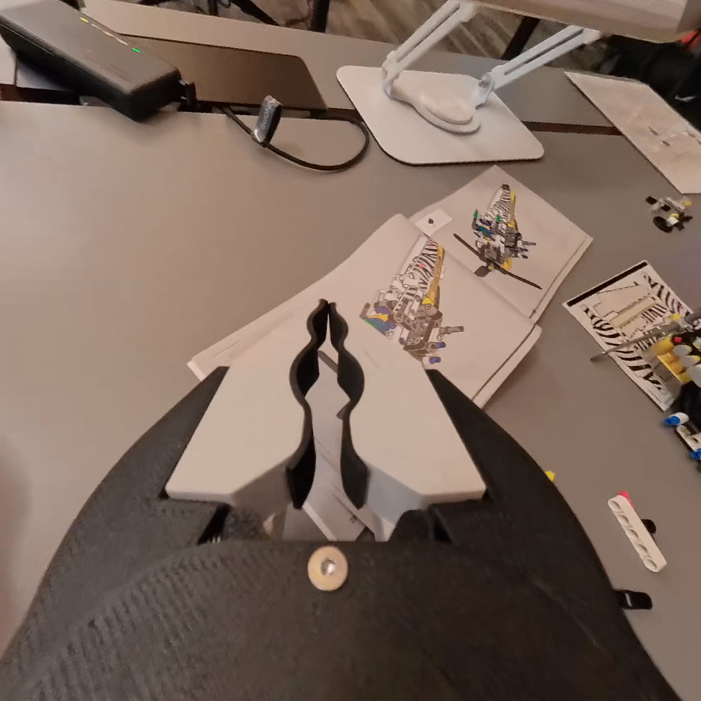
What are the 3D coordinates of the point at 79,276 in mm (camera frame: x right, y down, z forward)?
(-159, -43, 186)

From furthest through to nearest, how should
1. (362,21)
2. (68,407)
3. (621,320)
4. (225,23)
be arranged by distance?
(362,21) → (225,23) → (621,320) → (68,407)

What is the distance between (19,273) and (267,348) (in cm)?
18.1

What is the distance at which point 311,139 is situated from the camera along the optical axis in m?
0.302

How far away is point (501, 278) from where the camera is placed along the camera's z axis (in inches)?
10.75

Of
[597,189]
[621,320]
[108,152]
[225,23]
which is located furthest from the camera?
[597,189]

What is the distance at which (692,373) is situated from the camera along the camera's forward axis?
0.240 m

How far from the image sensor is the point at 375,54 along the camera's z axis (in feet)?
1.358

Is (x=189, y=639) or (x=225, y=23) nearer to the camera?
(x=189, y=639)

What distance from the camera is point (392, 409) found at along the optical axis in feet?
0.278

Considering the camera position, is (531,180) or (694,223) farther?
(694,223)

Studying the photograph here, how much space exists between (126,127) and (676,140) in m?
0.760

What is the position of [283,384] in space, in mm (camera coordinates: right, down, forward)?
(-18, 9, 90)

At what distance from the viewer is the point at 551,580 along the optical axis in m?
0.055

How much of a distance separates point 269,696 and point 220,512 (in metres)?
0.028

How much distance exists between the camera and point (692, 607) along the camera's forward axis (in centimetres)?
20.4

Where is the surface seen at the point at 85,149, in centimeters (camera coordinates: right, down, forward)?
(-19.1, -14.4, 22.6)

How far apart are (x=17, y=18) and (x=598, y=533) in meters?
0.540

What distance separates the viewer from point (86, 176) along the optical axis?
8.54 inches

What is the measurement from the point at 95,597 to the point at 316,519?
0.128 metres

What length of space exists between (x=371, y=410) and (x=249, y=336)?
13.1 cm

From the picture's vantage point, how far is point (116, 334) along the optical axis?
0.178 m

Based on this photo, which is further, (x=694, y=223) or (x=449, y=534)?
(x=694, y=223)
